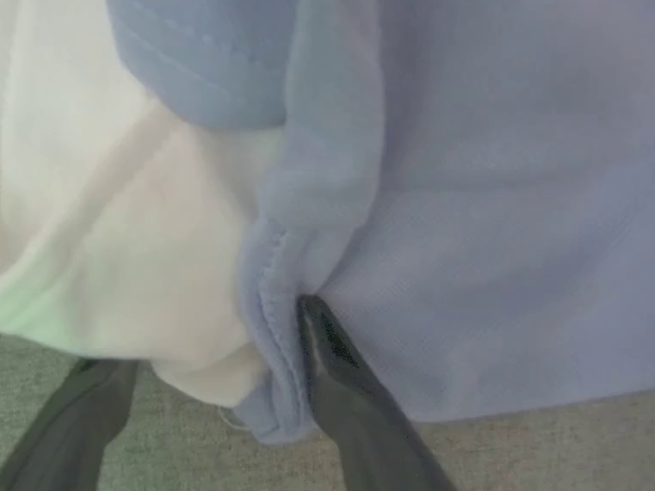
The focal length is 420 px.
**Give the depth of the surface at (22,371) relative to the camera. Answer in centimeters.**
Around 7.7 cm.

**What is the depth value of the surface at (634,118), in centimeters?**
11.8 cm or so.

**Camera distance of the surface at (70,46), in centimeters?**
Roughly 7.1 cm.

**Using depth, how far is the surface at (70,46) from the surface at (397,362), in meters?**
The distance is about 0.098 m.

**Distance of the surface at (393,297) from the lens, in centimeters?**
10.3 cm, roughly.

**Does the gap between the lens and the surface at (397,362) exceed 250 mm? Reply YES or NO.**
NO

